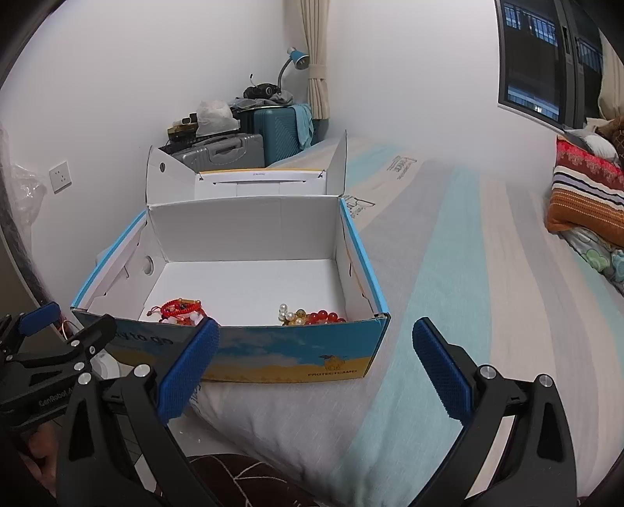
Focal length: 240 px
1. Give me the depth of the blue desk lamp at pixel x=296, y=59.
1011 millimetres
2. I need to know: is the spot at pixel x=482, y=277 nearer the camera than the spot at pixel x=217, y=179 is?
Yes
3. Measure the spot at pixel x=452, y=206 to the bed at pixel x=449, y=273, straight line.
400 millimetres
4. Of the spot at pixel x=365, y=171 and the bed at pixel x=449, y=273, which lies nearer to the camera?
The bed at pixel x=449, y=273
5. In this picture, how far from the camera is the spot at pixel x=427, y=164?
1018 millimetres
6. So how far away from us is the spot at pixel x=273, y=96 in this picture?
1025 millimetres
